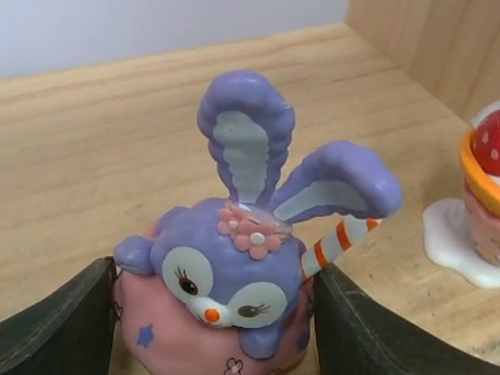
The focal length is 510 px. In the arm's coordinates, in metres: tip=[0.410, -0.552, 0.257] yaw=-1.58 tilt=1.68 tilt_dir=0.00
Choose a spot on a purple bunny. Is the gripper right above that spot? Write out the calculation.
Purple bunny: at (227, 255)
Spot straight below the gripper: (215, 306)
Error right in the image ~ 0.002 m
Error up in the image ~ -0.024 m (measured parallel to the ground, though from here the point appears above the landing spot)
Image right, in the arm's axes = (cos(yaw), sin(yaw)) = (cos(-1.58), sin(-1.58)) = (-0.009, -1.000)
Image up, in the arm's axes = (-sin(yaw), cos(yaw)) = (1.000, -0.009)
Move = error right * image right + error up * image up = 0.002 * (-0.009, -1.000) + (-0.024) * (1.000, -0.009) = (-0.024, -0.002) m
New position = tip + move = (0.410, -0.552) + (-0.024, -0.002) = (0.386, -0.554) m
Distance to move = sqrt((-0.024)**2 + (-0.002)**2) = 0.024 m
Lined up (within 0.02 m)? 0.024 >= 0.02, so no
